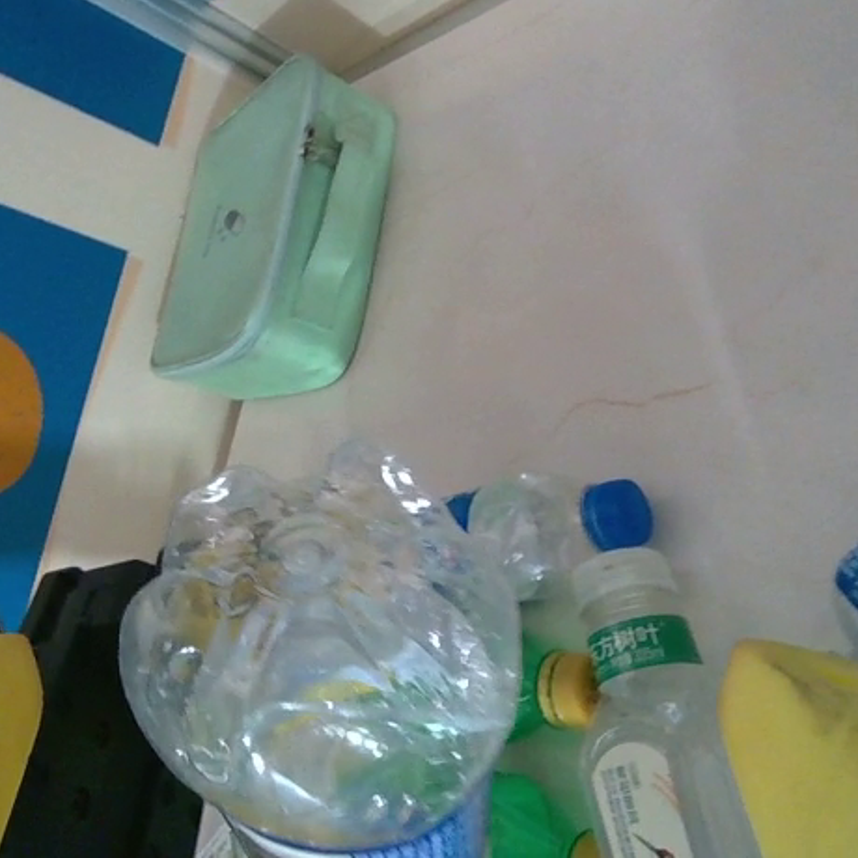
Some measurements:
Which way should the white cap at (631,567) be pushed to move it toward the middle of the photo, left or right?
left

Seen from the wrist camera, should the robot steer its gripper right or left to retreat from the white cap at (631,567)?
left

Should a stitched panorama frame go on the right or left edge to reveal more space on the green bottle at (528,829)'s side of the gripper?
right

